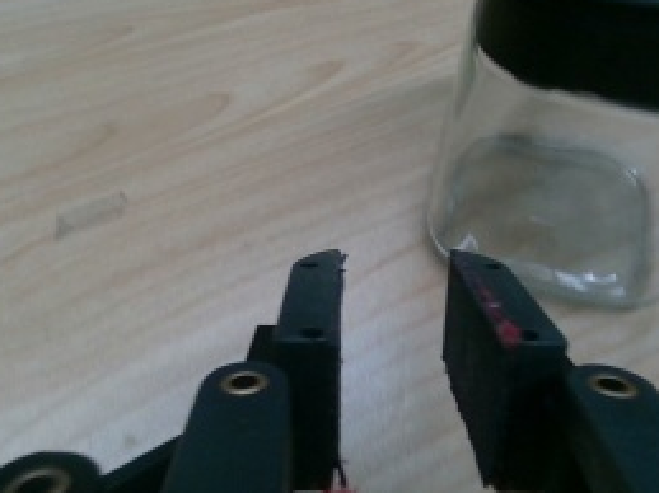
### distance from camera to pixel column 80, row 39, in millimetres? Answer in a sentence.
The range from the camera to pixel column 80, row 39 is 231 mm.

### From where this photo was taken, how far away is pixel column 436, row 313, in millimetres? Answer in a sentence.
The distance from the camera to pixel column 436, row 313 is 152 mm.

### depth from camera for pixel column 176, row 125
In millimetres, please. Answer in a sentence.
The range from the camera to pixel column 176, row 125 is 199 mm.

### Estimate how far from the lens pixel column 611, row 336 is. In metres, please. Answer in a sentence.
Pixel column 611, row 336 has a depth from the camera of 0.149 m.

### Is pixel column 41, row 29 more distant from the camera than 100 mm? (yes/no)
yes

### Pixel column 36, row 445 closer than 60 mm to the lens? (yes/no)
no

